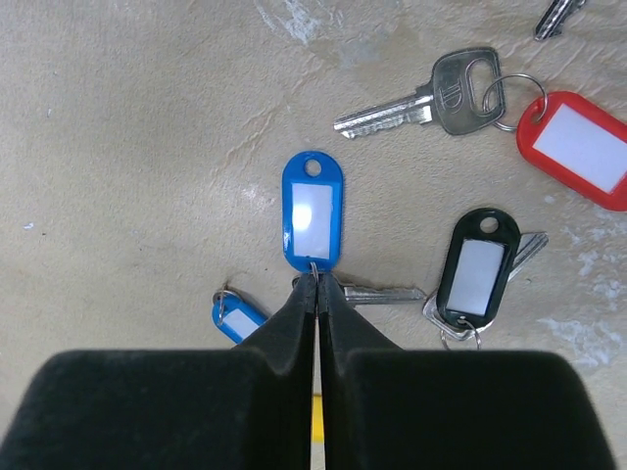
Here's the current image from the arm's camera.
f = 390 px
| nearer of the spot at [67, 191] and the spot at [530, 193] | the spot at [530, 193] |
| camera proximity the spot at [131, 199] vs the spot at [81, 325] | the spot at [131, 199] |
| farther from viewpoint the spot at [274, 342] vs the spot at [391, 73] | the spot at [391, 73] |
| the spot at [440, 97] camera depth | 4.7 inches |
